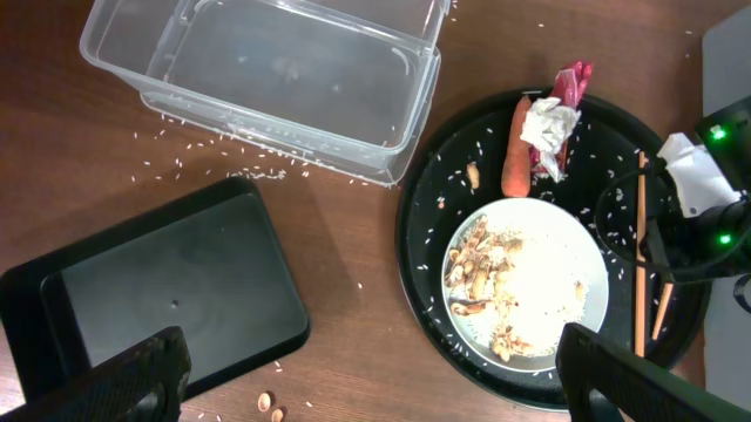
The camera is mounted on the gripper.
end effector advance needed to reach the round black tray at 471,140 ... 374 millimetres
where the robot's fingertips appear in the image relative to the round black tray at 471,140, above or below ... below
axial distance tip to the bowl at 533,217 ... 313 millimetres
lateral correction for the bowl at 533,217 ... right
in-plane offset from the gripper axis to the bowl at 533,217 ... right by 177 millimetres, down by 122 millimetres
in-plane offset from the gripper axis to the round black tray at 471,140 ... right by 112 millimetres, down by 50 millimetres
